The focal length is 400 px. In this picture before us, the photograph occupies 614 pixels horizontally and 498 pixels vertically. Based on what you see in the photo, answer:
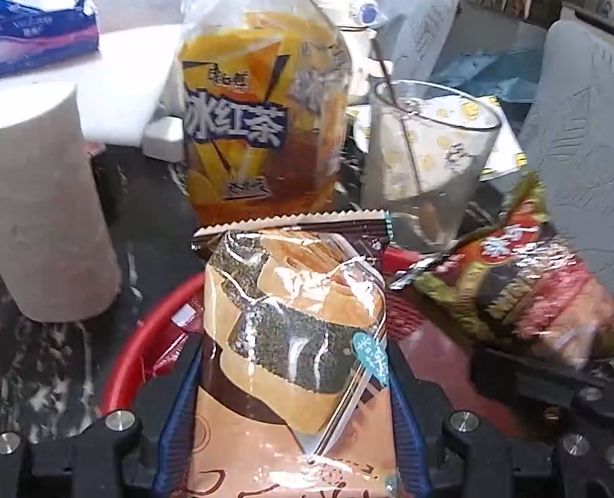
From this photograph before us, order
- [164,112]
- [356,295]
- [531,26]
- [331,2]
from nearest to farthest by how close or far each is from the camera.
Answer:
1. [356,295]
2. [331,2]
3. [164,112]
4. [531,26]

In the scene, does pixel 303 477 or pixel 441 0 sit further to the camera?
pixel 441 0

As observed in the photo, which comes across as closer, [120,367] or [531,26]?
[120,367]

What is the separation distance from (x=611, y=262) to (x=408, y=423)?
20.75 inches

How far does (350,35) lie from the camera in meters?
0.356

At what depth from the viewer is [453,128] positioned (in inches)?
7.75

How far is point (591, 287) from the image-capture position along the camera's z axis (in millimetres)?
107

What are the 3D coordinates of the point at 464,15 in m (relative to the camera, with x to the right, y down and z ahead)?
(0.847, -1.222, 1.704)

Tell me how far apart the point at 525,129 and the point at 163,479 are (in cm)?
63.5

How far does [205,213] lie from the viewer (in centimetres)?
26.0

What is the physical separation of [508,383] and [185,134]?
21.7 centimetres

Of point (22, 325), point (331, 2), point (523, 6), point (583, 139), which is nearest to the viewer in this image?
point (22, 325)

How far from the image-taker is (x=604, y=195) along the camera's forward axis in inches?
17.16

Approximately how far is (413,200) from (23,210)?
0.218 meters

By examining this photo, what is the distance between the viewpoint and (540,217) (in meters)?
0.127

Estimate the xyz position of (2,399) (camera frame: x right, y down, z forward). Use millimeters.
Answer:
(-165, 84, 158)

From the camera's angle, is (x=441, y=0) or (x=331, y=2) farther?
(x=441, y=0)

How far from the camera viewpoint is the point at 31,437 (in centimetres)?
14.8

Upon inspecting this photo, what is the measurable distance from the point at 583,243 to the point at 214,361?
0.550 metres

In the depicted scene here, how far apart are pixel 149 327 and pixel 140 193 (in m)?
0.203

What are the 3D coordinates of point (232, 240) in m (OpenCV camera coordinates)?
(-0.022, -0.003, 0.117)

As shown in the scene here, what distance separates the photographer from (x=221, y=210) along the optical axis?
0.823 feet

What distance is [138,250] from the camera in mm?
260
